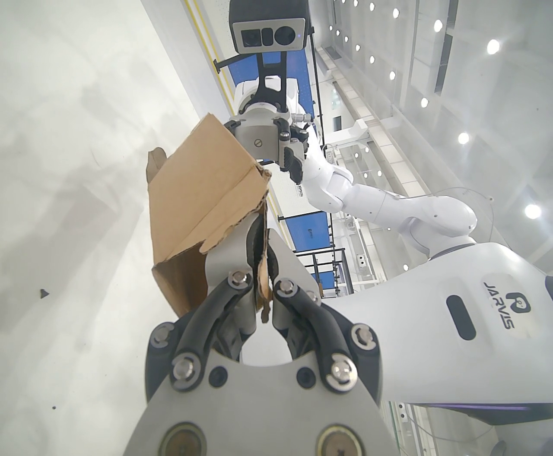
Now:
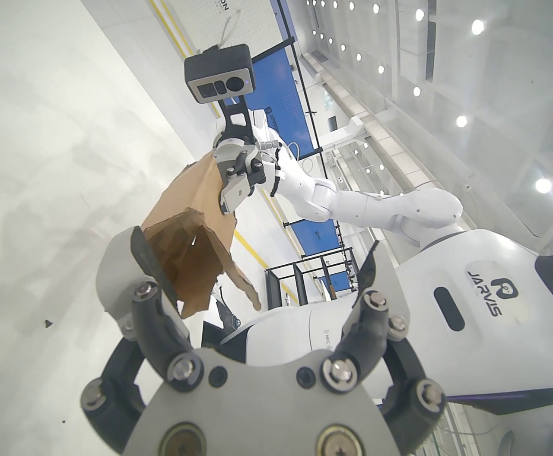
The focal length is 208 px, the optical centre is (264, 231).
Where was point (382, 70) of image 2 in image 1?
[393, 76]
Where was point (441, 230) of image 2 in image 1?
[454, 240]
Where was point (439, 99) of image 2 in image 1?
[444, 113]
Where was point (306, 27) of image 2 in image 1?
[323, 21]
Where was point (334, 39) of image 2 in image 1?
[349, 38]
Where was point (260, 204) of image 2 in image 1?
hidden
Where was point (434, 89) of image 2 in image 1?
[442, 102]
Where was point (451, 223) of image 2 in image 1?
[464, 234]
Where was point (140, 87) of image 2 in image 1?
[160, 43]
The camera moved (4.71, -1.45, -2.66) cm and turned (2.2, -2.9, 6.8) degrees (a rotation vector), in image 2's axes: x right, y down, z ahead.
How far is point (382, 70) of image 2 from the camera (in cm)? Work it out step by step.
Match in image 1: (393, 76)
Lens distortion: too large to triangulate
Depth ≈ 461.2 cm
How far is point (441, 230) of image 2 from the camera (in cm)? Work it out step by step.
Match in image 1: (454, 240)
Lens distortion: too large to triangulate
Depth ≈ 43.5 cm
